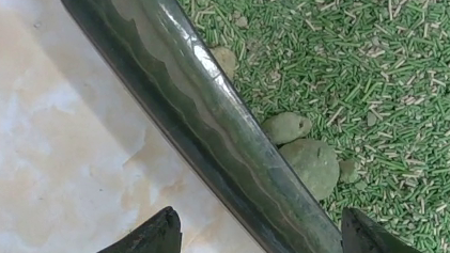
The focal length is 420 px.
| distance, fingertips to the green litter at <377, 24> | 5.9 inches |
